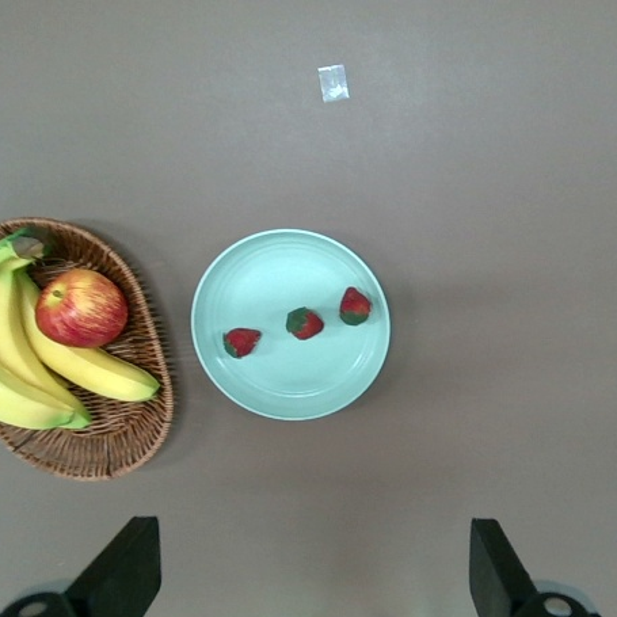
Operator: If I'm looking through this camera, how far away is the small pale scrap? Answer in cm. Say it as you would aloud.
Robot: Forty-nine centimetres.
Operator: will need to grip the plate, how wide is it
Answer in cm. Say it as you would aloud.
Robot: Twenty centimetres.
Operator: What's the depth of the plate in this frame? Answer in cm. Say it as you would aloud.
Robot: Fifty-three centimetres.
